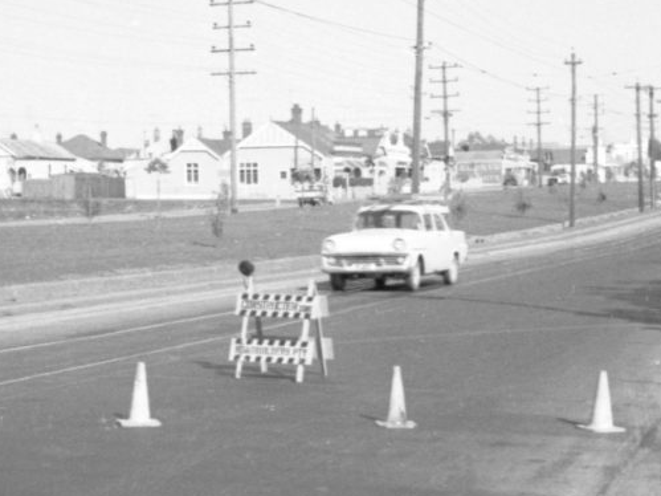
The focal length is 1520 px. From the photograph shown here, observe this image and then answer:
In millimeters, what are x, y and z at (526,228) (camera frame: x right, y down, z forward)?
(9270, -894, 72837)

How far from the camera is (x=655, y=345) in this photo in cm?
2006

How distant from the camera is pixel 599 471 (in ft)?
35.6

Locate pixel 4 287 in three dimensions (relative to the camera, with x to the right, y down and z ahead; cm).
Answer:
(-621, 74, 2872)

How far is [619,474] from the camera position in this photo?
1079 centimetres

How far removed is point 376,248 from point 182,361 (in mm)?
14198

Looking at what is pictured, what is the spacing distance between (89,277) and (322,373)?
54.7ft

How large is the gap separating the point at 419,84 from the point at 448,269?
24.9 metres

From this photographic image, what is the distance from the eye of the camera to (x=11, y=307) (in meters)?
26.3

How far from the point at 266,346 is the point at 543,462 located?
530cm

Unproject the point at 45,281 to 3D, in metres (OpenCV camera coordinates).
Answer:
(-5.77, 0.68, 30.55)

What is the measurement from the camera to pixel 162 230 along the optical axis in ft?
189

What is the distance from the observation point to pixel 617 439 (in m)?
12.3

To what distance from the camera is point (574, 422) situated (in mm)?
13150

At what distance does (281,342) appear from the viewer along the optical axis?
52.3 ft

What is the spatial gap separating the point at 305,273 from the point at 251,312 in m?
23.1

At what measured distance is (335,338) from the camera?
2091 cm

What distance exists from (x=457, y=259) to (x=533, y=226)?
42517mm
